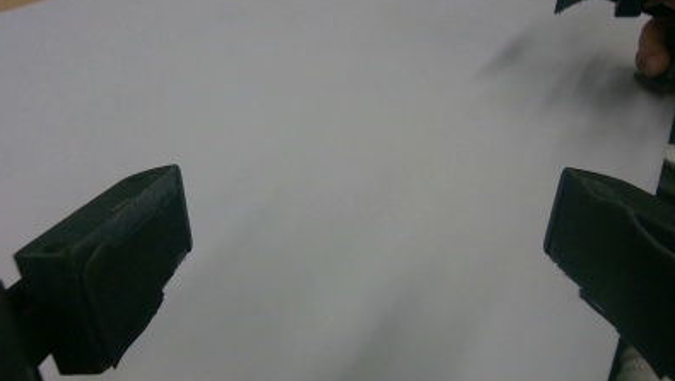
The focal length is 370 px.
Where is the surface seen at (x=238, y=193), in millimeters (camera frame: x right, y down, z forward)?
(-61, 2, 228)

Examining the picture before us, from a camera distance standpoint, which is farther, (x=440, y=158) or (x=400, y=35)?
(x=400, y=35)

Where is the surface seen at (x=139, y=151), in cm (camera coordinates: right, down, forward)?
(-13.3, -2.6, 24.8)

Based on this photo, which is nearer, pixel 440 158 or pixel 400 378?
pixel 400 378

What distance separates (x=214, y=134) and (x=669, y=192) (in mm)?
321

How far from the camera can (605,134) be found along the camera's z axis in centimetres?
29.6

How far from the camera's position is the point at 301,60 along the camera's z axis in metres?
0.35

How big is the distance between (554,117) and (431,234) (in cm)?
17.8

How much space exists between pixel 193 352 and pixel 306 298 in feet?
0.18

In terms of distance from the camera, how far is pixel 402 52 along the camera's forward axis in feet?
1.19

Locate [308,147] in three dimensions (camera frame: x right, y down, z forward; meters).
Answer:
(-0.020, -0.030, 0.263)

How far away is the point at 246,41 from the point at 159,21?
10.0 cm

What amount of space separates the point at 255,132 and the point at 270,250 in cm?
10.3

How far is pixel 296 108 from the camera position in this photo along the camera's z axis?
0.29 meters

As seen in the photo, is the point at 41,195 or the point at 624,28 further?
the point at 624,28

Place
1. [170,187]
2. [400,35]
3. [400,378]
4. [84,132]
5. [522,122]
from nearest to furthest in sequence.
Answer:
1. [170,187]
2. [400,378]
3. [84,132]
4. [522,122]
5. [400,35]

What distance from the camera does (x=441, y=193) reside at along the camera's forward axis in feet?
0.79

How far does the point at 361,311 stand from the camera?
0.18m

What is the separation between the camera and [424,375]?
164 millimetres

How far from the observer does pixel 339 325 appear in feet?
0.58

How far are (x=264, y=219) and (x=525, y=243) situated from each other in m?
0.15

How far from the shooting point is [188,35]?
0.36 meters

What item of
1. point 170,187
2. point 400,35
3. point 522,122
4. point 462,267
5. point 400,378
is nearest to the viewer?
point 170,187
